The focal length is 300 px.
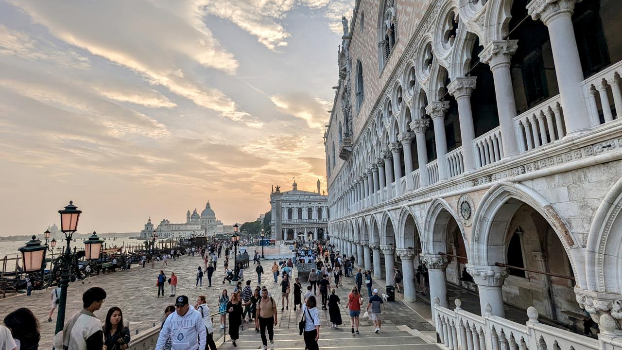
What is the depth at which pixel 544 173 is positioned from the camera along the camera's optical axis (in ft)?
16.9

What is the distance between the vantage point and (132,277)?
80.1 ft

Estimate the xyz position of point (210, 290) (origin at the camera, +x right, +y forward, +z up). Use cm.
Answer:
(-589, 1788, -677)

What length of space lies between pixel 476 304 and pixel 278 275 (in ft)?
42.2

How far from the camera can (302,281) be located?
19.3m

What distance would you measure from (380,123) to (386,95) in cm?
205

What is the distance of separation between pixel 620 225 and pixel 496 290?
3.50 metres

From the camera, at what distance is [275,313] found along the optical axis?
7.82 meters

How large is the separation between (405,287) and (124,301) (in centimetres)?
1399

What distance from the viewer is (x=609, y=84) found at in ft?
14.2

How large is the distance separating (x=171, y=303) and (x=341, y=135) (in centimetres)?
2386

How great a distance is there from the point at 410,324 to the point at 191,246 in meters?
59.1

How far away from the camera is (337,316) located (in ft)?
29.7

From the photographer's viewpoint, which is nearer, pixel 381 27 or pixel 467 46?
pixel 467 46

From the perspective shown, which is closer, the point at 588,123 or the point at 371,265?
the point at 588,123

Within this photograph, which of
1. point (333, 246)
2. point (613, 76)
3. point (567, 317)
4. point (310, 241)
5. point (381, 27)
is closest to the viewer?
point (613, 76)

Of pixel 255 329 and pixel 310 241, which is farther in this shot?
pixel 310 241

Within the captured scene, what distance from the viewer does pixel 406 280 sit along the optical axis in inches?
532

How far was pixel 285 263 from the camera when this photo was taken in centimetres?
2028

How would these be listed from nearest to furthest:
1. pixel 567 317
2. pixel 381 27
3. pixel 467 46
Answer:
1. pixel 467 46
2. pixel 567 317
3. pixel 381 27

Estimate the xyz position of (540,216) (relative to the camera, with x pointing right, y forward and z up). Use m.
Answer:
(7.75, 10.27, -1.39)

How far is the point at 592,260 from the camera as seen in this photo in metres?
4.40

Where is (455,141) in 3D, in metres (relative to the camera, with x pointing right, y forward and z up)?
(6.45, 13.63, 1.49)
